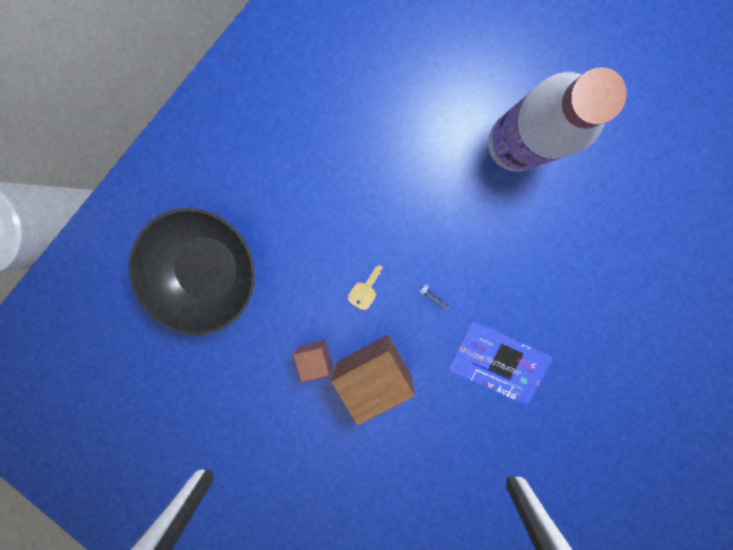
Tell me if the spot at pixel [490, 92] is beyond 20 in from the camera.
No.

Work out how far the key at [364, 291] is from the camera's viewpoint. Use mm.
The range from the camera to the key at [364, 291] is 398 mm.

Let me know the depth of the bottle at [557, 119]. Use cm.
From the viewpoint of this photo, the bottle at [557, 119] is 25.6 cm away.

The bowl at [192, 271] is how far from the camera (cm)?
Along the camera's viewing axis, the bowl at [192, 271] is 40.2 cm out.

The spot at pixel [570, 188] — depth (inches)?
The spot at pixel [570, 188] is at a depth of 14.9 in.

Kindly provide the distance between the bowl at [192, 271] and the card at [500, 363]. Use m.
Measured in 3D, the distance from the bowl at [192, 271] to the card at [500, 363] is 0.311 m.

